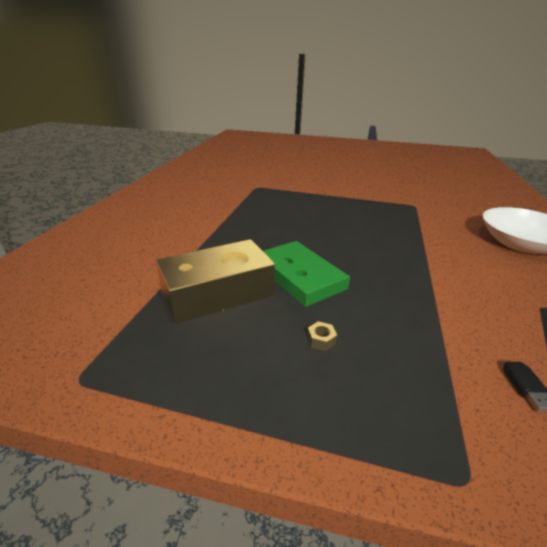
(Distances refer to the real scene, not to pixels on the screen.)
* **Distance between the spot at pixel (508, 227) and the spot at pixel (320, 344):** 13 inches
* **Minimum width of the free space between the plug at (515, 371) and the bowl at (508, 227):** 7 inches
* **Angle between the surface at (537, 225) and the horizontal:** 48°
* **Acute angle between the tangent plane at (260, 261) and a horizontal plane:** 0°
